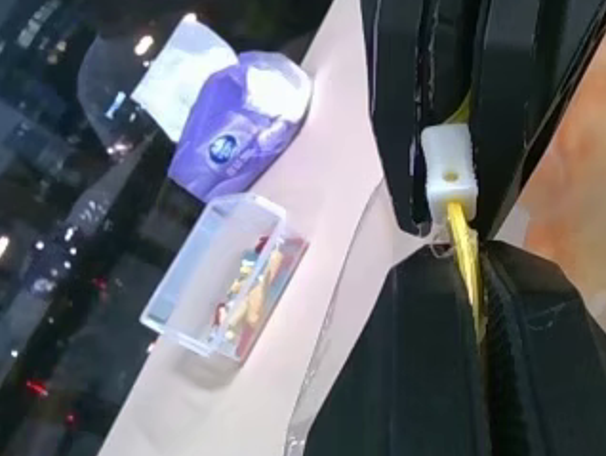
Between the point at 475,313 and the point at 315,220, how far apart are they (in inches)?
16.63

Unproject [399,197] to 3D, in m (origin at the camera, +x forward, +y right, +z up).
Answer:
(0.101, 0.013, 0.004)

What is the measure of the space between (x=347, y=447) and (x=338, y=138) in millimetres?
497

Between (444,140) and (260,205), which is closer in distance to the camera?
(444,140)

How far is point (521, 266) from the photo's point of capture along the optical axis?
0.081 meters

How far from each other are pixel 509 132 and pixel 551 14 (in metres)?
0.015

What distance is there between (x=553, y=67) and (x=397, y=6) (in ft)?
0.068

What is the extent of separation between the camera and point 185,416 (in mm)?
508

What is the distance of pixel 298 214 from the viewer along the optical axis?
541mm

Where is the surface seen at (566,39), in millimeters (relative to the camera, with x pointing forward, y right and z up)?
(84, 30, 22)

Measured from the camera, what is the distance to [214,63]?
667 mm

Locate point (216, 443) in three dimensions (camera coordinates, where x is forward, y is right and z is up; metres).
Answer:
(0.443, -0.048, -0.123)

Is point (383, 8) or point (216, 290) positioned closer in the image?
point (383, 8)

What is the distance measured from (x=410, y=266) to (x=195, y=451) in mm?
408

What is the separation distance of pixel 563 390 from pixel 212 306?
46.5cm

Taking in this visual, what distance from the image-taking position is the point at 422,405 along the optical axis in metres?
0.065

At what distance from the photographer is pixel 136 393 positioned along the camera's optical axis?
0.628 m

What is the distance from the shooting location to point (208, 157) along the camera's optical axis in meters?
0.670

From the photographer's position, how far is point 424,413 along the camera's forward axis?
6.4 cm

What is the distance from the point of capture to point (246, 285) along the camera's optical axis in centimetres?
48.8
